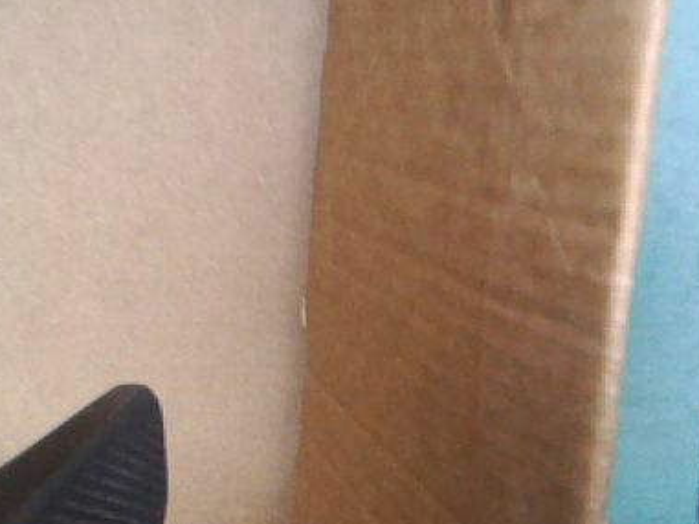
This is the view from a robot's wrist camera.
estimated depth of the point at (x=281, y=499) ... 8.8 inches.
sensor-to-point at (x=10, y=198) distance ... 8.6 inches.
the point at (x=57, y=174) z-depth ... 8.5 inches.
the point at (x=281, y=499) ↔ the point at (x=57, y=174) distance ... 3.7 inches.
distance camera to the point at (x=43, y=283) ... 8.8 inches.
